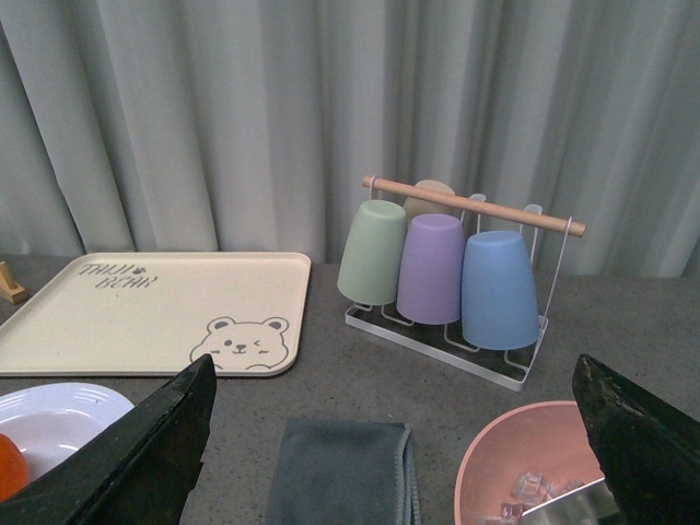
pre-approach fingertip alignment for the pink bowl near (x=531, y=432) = right by 12.9 cm, then down by 20.4 cm
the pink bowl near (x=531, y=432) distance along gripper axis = 14.7 cm
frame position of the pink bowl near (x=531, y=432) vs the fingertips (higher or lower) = lower
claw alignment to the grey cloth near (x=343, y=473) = left by 1.4 cm, then down by 27.2 cm
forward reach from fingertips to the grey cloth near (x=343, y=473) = 16.0 cm
